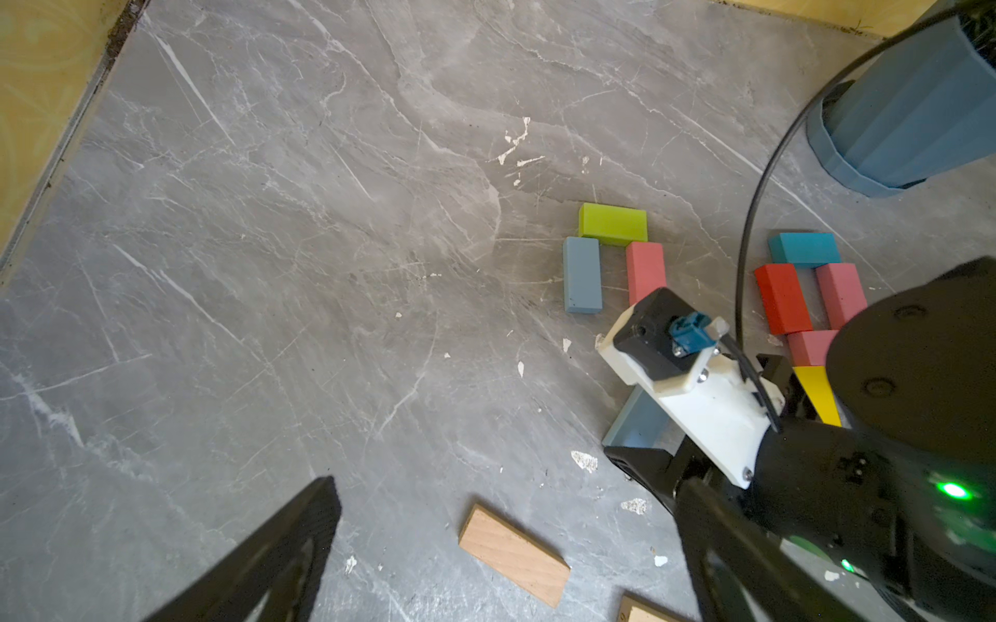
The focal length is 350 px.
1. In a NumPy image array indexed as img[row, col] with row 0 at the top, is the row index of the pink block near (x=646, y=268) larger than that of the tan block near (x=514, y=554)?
no
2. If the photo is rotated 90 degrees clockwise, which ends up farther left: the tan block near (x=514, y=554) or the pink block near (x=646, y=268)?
the tan block
